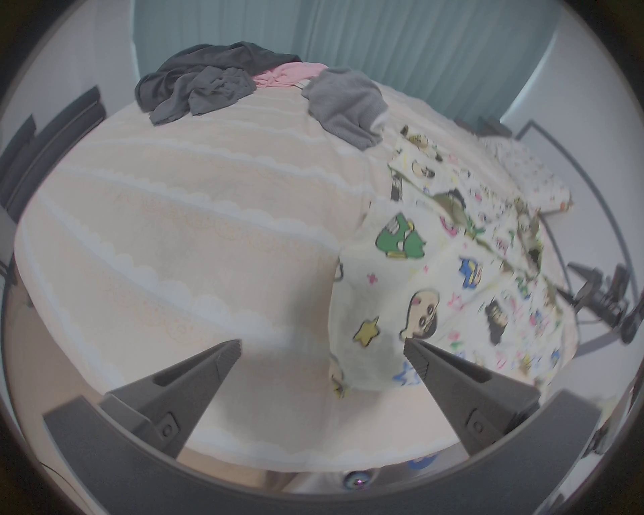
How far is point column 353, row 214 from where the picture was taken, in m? 0.158 meters.
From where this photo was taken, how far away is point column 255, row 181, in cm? 15.3 centimeters.
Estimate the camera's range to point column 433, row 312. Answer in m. 0.128 meters.
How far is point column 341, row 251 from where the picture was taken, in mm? 136 millimeters.
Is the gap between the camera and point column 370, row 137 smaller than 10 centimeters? No.
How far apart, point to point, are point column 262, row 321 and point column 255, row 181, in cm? 12.6 centimeters.
